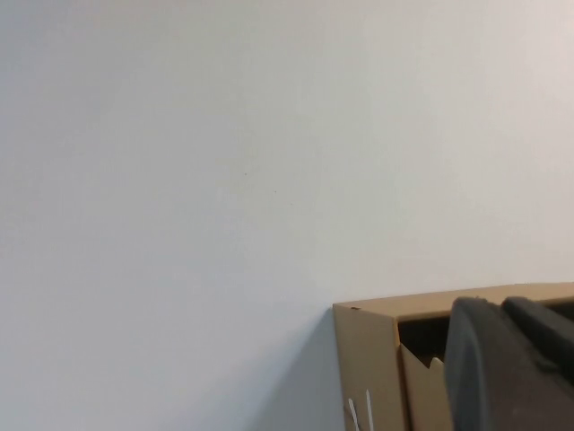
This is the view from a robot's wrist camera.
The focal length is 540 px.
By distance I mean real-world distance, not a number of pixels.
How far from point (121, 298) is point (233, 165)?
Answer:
Approx. 138 mm
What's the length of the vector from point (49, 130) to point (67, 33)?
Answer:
Approx. 84 mm
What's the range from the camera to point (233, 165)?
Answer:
Approx. 452 mm
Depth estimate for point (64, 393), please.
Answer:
Approx. 411 mm
